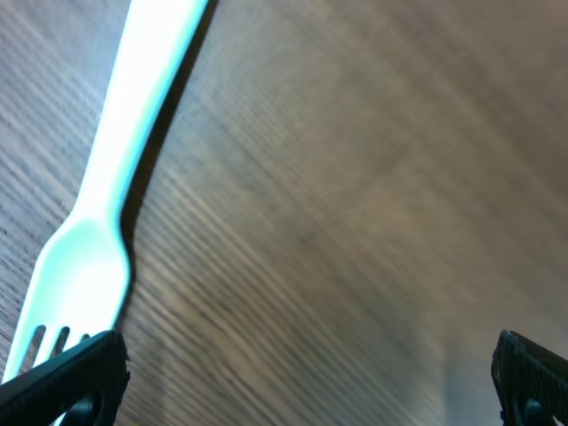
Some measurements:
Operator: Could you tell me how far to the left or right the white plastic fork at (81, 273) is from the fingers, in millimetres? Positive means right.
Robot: -68
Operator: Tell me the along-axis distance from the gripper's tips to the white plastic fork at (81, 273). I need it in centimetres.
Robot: 2.3
